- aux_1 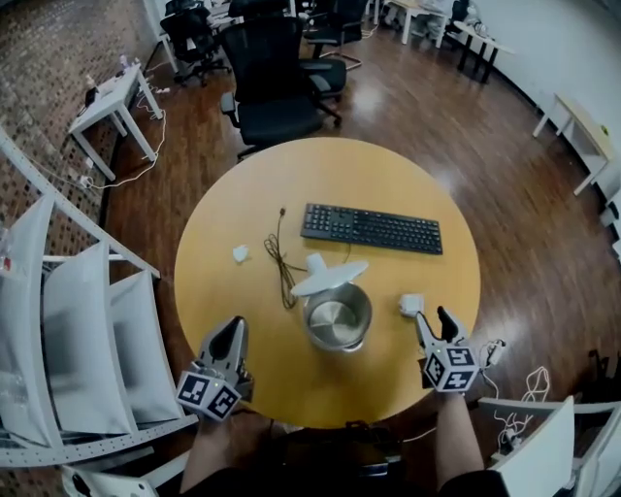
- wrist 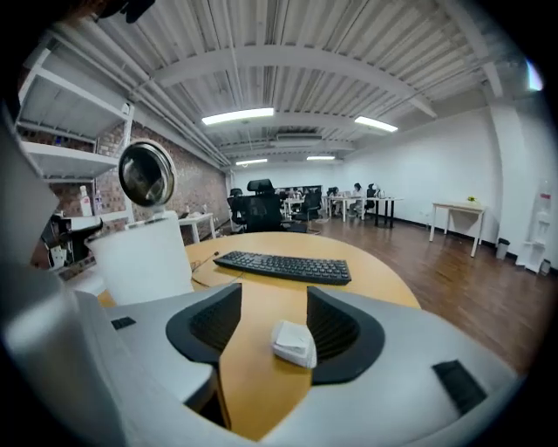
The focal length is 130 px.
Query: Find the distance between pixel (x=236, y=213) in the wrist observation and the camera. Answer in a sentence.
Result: Looking through the camera, pixel (x=236, y=213) in the wrist observation is about 10.2 ft away.
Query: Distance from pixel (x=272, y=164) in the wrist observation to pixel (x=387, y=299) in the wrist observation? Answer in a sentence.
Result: Pixel (x=387, y=299) in the wrist observation and pixel (x=272, y=164) in the wrist observation are 17.2 ft apart.
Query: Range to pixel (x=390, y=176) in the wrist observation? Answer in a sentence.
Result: From where the picture was taken, pixel (x=390, y=176) in the wrist observation is about 9.7 ft away.
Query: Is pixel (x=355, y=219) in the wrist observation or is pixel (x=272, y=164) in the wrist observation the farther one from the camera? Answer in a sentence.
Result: Of the pair pixel (x=355, y=219) in the wrist observation and pixel (x=272, y=164) in the wrist observation, the one farther out is pixel (x=272, y=164) in the wrist observation.
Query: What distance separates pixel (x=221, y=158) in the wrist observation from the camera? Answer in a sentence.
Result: The camera is separated from pixel (x=221, y=158) in the wrist observation by 12.9 ft.
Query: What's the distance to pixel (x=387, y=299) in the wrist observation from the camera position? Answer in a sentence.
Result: Pixel (x=387, y=299) in the wrist observation sits 0.7 ft from the camera.
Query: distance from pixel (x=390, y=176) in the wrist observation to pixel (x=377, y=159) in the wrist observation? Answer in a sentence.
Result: distance from pixel (x=390, y=176) in the wrist observation to pixel (x=377, y=159) in the wrist observation is roughly 2.4 ft
